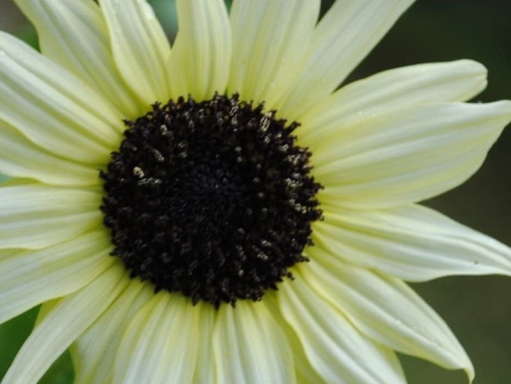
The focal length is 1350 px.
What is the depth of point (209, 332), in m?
0.259
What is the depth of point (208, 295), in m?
0.258
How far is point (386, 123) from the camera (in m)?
0.257
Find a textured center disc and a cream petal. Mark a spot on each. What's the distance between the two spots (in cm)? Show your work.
Textured center disc: pixel (209, 199), depth ≈ 25.7 cm
Cream petal: pixel (6, 288), depth ≈ 24.8 cm
Gap across the image ≈ 4.1 cm
Depth gap = 25.7 − 24.8 = 0.9 cm
Straight-line distance = √(gap across the image² + depth gap²) = √(4.1² + 0.9²) = 4.2 cm
